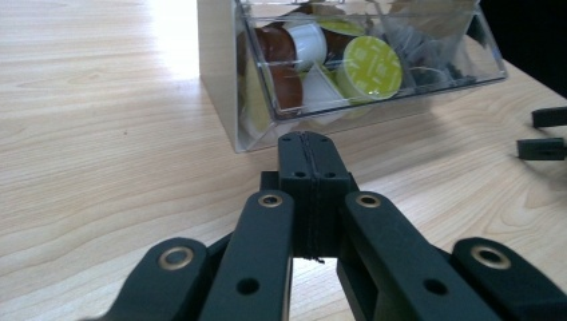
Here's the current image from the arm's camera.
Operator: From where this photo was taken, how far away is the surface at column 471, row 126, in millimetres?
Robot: 365
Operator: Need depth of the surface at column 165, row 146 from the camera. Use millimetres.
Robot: 256
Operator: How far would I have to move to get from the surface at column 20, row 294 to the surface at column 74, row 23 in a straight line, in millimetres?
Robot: 323
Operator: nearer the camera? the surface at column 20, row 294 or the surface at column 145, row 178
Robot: surface at column 20, row 294
